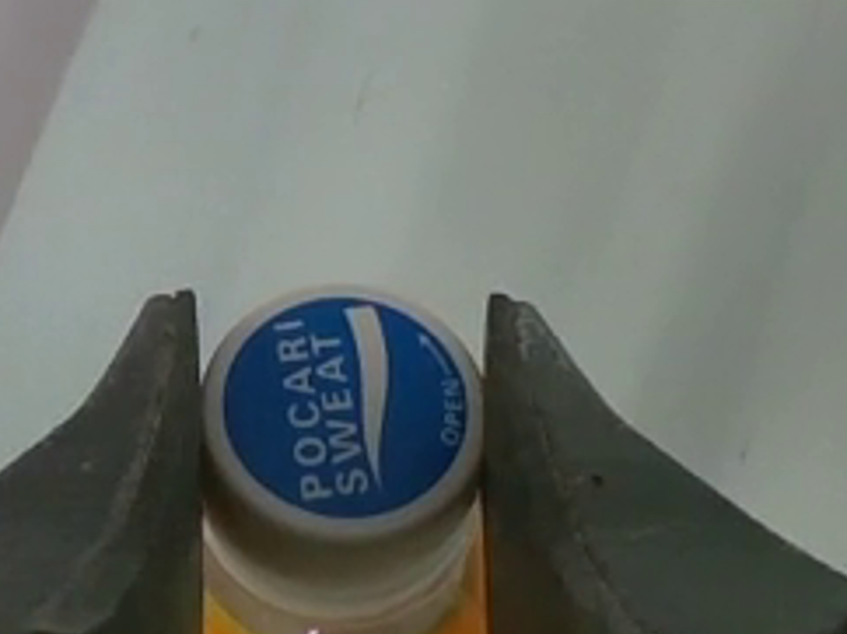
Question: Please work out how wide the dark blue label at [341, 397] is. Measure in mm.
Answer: ~23 mm

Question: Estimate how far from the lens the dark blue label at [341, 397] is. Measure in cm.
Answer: ~12.9 cm

